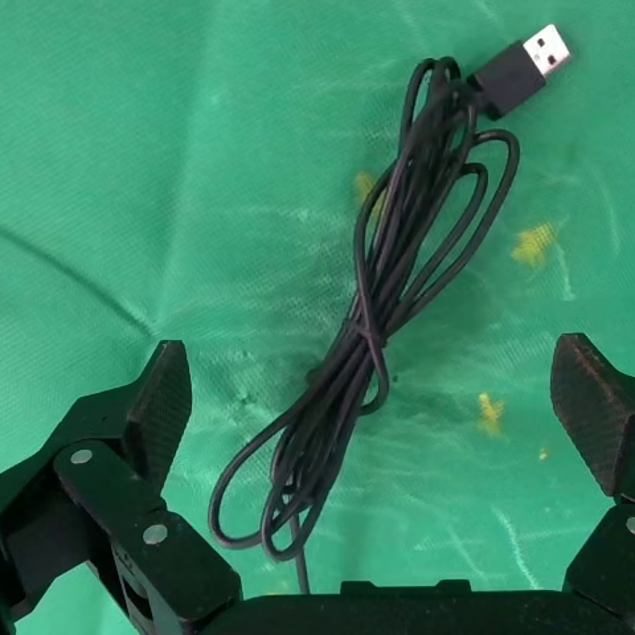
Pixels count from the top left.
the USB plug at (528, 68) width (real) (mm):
15
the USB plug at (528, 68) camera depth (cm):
16.3
